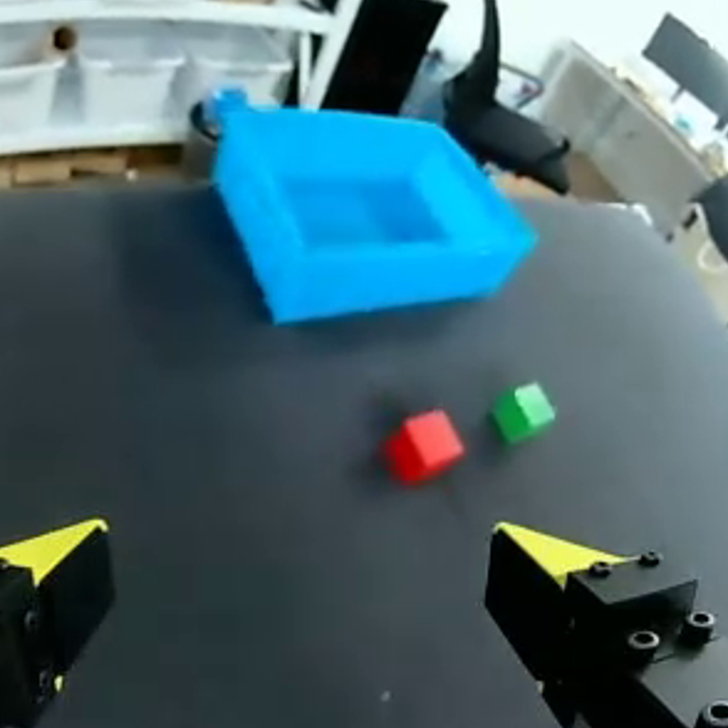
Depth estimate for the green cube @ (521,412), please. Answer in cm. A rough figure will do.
34 cm, roughly.
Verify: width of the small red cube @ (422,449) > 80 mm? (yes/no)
No.
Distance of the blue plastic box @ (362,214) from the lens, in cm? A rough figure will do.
46 cm from the camera.
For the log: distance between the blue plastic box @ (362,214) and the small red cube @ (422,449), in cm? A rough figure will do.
approx 24 cm
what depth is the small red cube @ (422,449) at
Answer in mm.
Estimated at 296 mm.
